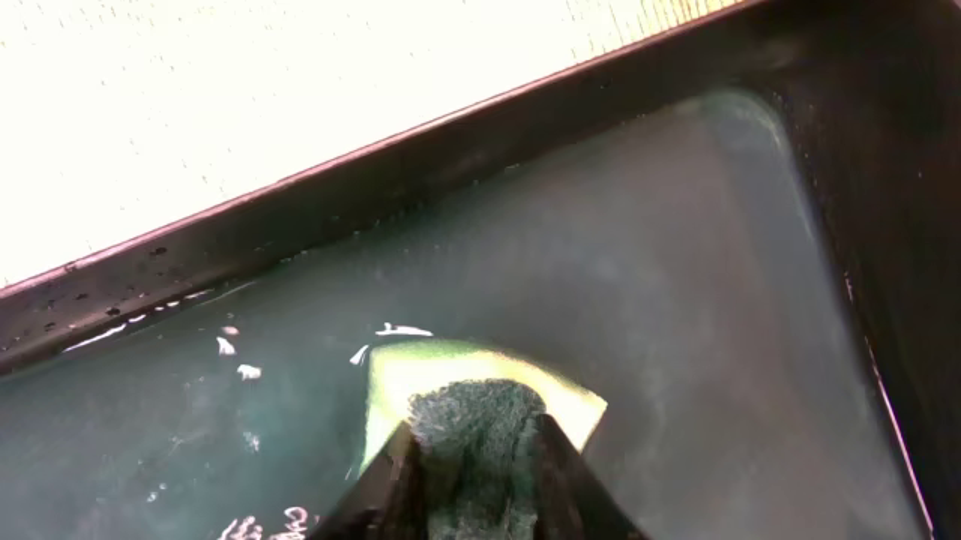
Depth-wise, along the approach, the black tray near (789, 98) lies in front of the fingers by 6.1 cm.
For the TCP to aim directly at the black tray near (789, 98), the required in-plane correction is 8.0 cm right and 5.8 cm up.
